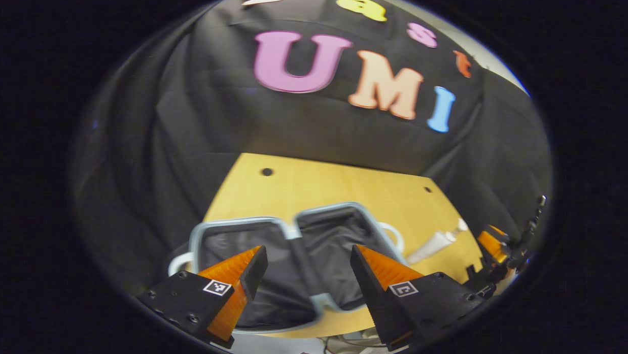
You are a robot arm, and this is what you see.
(1) What is the Euclidean distance between the surface at (431, 163) and the surface at (323, 74)?
1. 54.1 centimeters
2. 79.0 centimeters
Solution: 2. 79.0 centimeters
(2) Is the surface at (431, 163) nearer to the camera than the surface at (323, 74), or the other way round?
1. the surface at (323, 74)
2. the surface at (431, 163)
Solution: 1. the surface at (323, 74)
(3) How far from the surface at (416, 187) is the surface at (299, 141)?
1. 426.8 centimeters
2. 122.8 centimeters
3. 229.0 centimeters
4. 65.9 centimeters
Solution: 4. 65.9 centimeters
(4) Work out how far the surface at (276, 226) is from the camera's viewpoint.
1. 21.1 centimeters
2. 34.4 centimeters
3. 13.0 centimeters
4. 8.0 centimeters
Solution: 2. 34.4 centimeters
(5) Give the depth of the surface at (332, 73) relative to the camera.
1. 27.9 centimeters
2. 45.8 centimeters
Solution: 2. 45.8 centimeters
(6) The surface at (299, 141) — depth?
1. 390.0 centimeters
2. 119.5 centimeters
3. 66.2 centimeters
4. 215.9 centimeters
Solution: 3. 66.2 centimeters
(7) Is the surface at (416, 187) further away from the camera than the surface at (201, 157)?
1. Yes
2. No
Solution: 1. Yes
(8) distance the surface at (332, 73) and the surface at (276, 226)
1. 114.6 centimeters
2. 56.8 centimeters
Solution: 2. 56.8 centimeters
